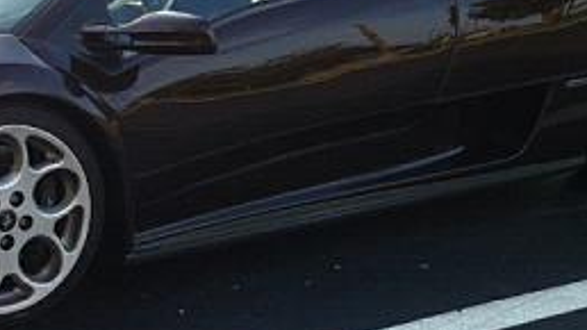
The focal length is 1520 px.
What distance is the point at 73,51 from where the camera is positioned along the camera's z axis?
14.4ft

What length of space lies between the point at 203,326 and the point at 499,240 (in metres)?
1.33

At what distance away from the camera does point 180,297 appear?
4700 millimetres

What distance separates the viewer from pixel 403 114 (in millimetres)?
5077

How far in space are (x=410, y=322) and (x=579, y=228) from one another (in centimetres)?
114

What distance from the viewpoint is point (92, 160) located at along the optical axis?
4370 millimetres

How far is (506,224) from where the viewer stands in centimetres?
553

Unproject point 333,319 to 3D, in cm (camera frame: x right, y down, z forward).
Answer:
(12, 46, 459)

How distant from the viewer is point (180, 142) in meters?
4.54

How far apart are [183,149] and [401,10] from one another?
0.96m

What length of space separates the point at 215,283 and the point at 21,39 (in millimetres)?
1034

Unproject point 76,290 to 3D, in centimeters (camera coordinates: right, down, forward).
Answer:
(-67, 39, 467)

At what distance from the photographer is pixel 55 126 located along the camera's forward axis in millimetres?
4286

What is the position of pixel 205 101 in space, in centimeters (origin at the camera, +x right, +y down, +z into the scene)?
(-26, -19, 457)

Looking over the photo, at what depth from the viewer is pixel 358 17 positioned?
16.2 ft

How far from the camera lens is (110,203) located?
448 cm

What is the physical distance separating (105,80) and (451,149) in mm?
1414

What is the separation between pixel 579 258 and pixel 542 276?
0.24 metres
